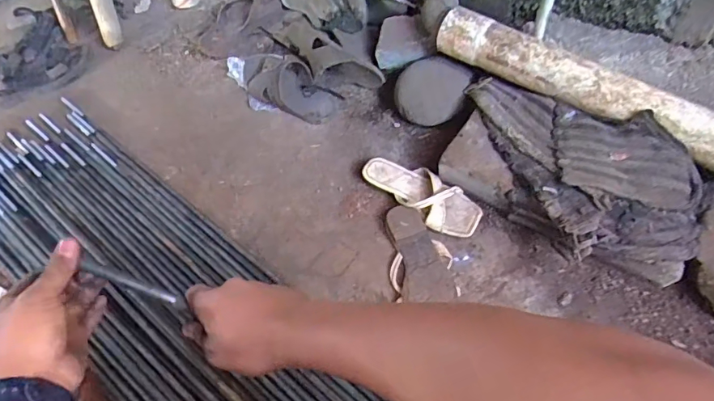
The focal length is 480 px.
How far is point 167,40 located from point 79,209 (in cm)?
54.2

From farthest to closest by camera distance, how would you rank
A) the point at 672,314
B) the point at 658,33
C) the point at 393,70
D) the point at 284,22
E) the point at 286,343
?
the point at 284,22, the point at 393,70, the point at 658,33, the point at 672,314, the point at 286,343

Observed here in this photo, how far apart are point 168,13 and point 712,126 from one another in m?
1.315

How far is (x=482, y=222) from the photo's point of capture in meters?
0.880

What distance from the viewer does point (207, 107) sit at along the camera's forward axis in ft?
3.715

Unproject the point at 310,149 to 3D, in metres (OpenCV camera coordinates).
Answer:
(-0.100, -0.110, 1.033)

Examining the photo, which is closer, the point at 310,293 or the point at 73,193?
the point at 310,293

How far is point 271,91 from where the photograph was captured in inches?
43.18

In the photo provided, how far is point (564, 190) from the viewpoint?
2.616 feet

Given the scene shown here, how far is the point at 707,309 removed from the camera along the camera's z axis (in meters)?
0.740

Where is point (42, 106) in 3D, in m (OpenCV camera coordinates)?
(-0.756, -0.227, 1.155)

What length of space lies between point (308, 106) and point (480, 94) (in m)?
0.379

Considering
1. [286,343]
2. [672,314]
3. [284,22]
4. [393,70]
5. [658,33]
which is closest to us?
[286,343]

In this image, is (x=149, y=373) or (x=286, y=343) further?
(x=149, y=373)

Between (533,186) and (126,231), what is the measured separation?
30.17 inches

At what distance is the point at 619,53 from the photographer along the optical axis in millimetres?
955

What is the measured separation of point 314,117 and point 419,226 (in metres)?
0.372

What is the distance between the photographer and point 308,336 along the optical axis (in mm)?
339

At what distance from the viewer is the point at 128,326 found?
797 millimetres

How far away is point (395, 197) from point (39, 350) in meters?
0.659

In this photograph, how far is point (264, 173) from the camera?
1.007 metres

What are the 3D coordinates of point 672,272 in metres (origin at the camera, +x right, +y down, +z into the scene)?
(0.485, 0.111, 0.739)

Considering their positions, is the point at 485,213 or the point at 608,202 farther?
the point at 485,213
